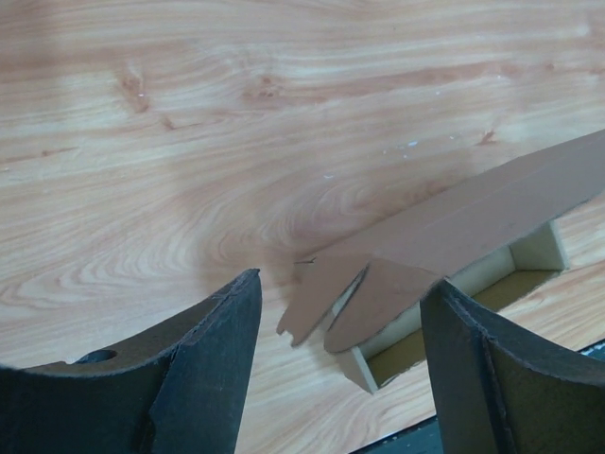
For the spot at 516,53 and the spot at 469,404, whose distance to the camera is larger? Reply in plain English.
The spot at 516,53, it's more distant.
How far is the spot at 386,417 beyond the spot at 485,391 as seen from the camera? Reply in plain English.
Roughly 218 mm.
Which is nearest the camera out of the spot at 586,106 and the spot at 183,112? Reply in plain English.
The spot at 183,112 is closer to the camera.
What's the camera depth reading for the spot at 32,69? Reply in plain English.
I'd say 280 mm.
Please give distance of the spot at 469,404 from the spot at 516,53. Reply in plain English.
Around 379 mm.
